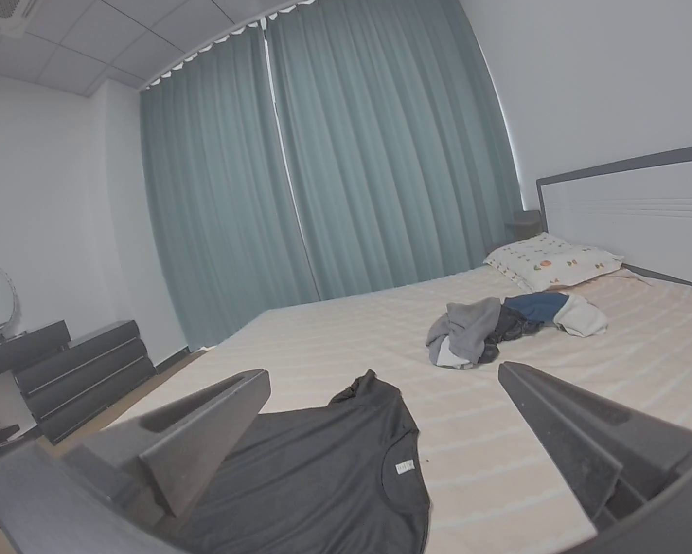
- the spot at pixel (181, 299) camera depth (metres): 2.38
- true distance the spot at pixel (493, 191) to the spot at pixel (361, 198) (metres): 0.99
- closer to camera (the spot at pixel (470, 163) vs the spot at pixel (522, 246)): spot at pixel (522, 246)
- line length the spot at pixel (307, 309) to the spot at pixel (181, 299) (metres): 1.62
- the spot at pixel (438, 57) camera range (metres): 1.39
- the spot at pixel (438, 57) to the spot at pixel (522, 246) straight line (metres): 1.54
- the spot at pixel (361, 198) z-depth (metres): 1.79
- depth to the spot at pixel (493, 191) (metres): 1.59
